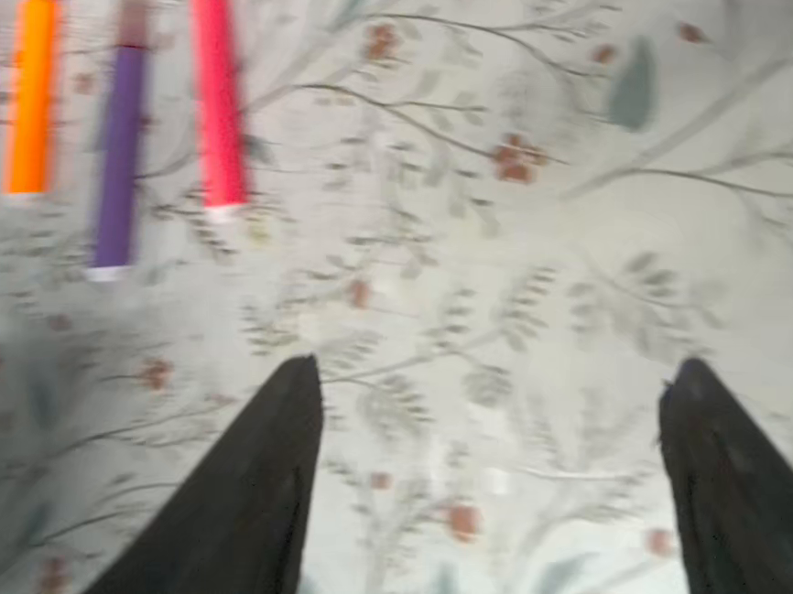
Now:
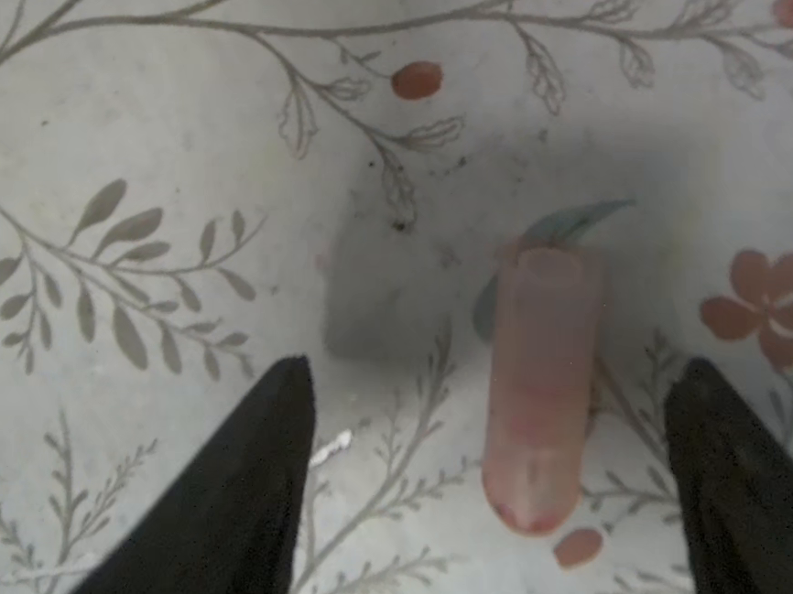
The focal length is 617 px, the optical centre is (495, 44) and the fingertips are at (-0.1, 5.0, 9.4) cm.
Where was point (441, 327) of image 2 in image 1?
out of view
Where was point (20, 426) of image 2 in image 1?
[571, 379]
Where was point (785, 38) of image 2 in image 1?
out of view
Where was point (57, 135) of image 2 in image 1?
[622, 223]
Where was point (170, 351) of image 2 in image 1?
[666, 351]
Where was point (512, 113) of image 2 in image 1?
out of view
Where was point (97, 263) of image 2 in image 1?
[632, 294]
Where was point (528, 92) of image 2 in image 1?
out of view
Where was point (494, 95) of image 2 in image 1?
out of view
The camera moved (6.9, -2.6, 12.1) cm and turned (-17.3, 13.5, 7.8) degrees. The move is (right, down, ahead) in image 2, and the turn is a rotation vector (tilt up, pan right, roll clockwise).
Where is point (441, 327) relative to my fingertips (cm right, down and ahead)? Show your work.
Match in image 1: out of view, so can't triangulate
Depth ~ 10.1 cm
Right of the camera ~ -0.9 cm
Down from the camera ~ 4.4 cm
Offset = (right, down, depth) - fingertips = (-0.9, 4.4, 10.1) - (-0.1, 5.0, 9.4) = (-0.8, -0.6, 0.7) cm
Between the fingers? maybe
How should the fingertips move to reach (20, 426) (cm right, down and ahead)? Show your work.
Match in image 1: (571, 379)
Lens distortion: small
With the camera's turn undone = (571, 379) rotated by (17.3, -13.5, -7.8) degrees = (452, 162)
Parallax in x = 452 - 20 = 432 px
Pixels from centre = 452 - 495 = -43 px
Depth = (focal length * move right - pixels from centre * move ahead) / parallax = (617 * 6.9 - (-43) * 12.1) / 432 = (4257.3 - (-520.3)) / 432 = 4777.6 / 432 = 11.1 cm
Right of the camera ~ -8.5 cm
Down from the camera ~ 6.5 cm
Offset = (right, down, depth) - fingertips = (-8.5, 6.5, 11.1) - (-0.1, 5.0, 9.4) = (-8.4, 1.5, 1.7) cm
Between the fingers? no
